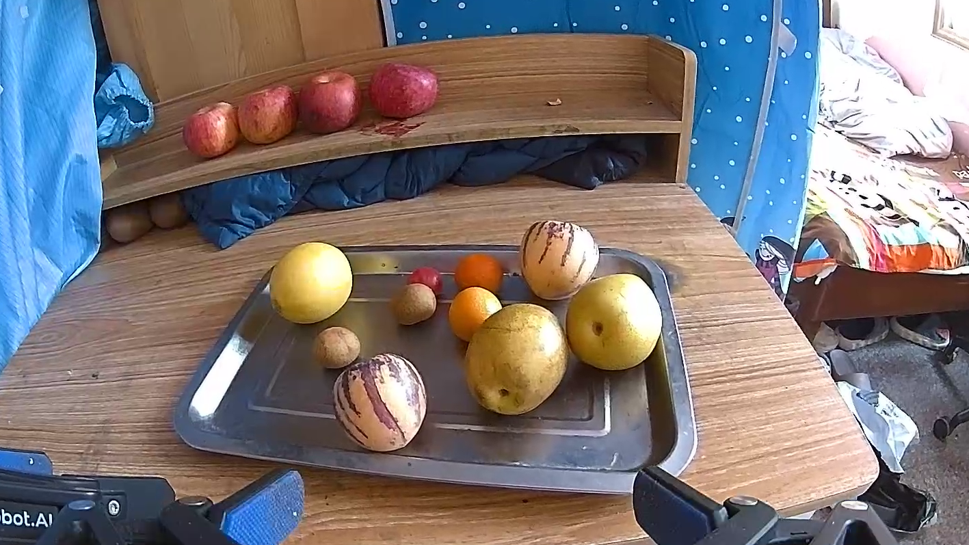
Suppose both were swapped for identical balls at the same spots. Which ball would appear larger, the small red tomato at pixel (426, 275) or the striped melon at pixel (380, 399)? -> The striped melon.
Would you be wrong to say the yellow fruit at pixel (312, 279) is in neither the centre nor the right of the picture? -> No.
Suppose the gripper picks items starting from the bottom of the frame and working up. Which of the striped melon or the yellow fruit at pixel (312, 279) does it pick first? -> The striped melon.
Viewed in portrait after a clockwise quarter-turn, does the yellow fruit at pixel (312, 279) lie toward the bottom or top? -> Top.
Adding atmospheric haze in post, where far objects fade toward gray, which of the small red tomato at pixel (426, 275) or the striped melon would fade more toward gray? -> The small red tomato.
